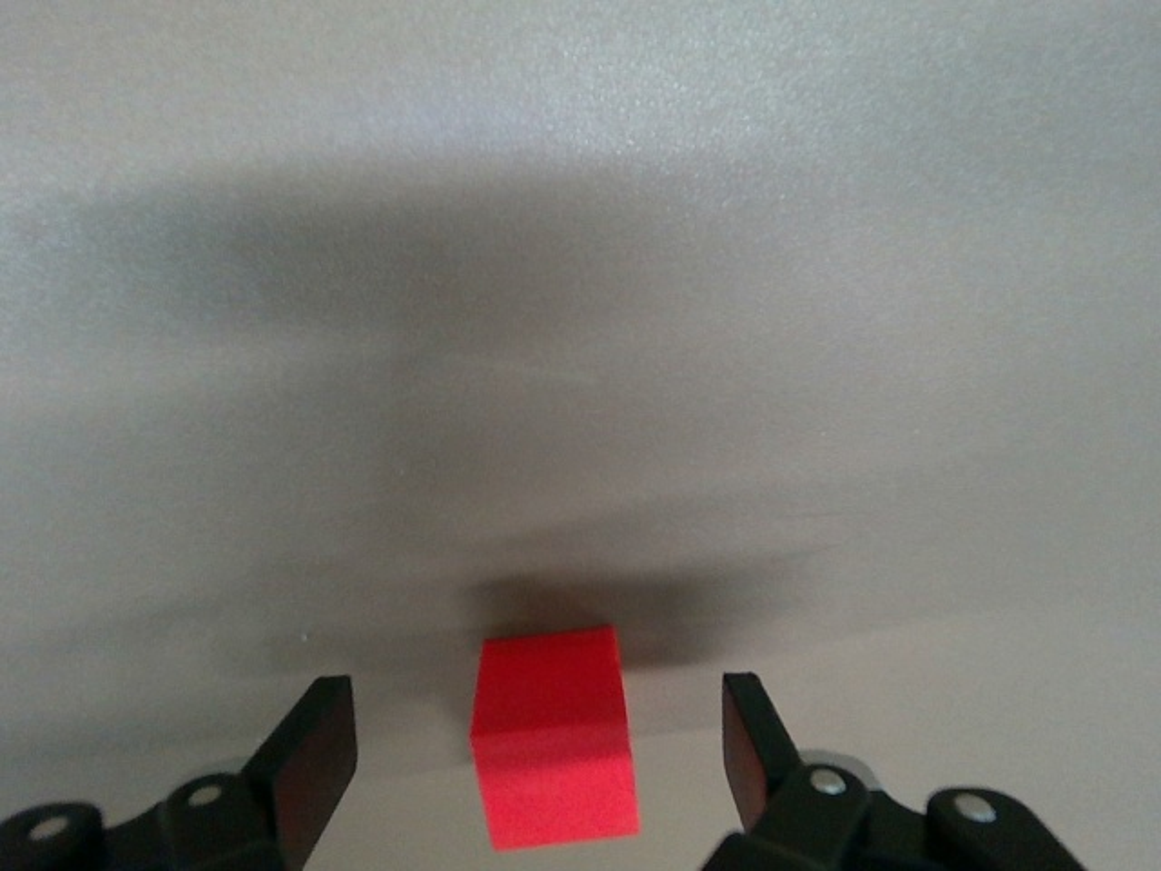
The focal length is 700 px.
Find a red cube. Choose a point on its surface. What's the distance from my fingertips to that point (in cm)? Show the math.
Where the fingertips would meet: at (538, 694), depth ≈ 16.4 cm
Red cube: at (550, 721), depth ≈ 15.4 cm
Ahead = object depth - fingertip depth = 15.4 - 16.4 = -1.0 cm
Right of the fingertips ≈ 0.3 cm
Down from the fingertips ≈ 0.3 cm
Total distance = sqrt(ahead^2 + right^2 + down^2) = sqrt((-1.0)^2 + 0.3^2 + 0.3^2) = 1.1 cm
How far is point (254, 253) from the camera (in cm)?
14.5
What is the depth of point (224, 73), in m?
0.133
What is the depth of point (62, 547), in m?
0.166
